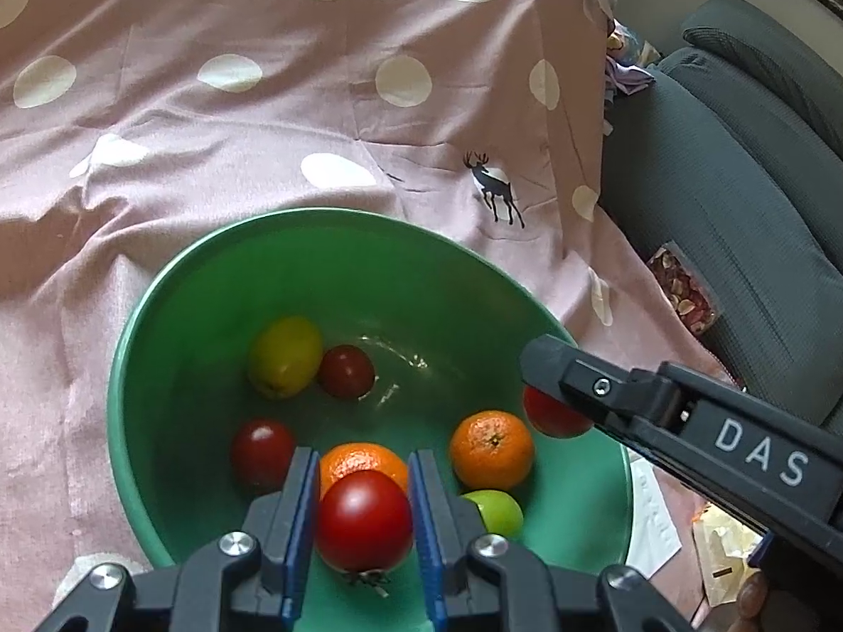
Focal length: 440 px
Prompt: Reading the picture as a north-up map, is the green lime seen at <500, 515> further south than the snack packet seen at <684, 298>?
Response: yes

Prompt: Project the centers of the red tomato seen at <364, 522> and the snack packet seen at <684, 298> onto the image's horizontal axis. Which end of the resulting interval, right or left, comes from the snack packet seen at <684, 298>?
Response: right

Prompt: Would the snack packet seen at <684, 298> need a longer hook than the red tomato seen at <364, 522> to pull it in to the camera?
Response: yes

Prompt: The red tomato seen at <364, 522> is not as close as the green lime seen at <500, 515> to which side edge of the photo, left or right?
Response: right

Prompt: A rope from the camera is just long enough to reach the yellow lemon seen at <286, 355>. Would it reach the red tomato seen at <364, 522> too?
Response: yes

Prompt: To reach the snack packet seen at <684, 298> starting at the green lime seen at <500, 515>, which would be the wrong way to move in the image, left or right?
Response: left

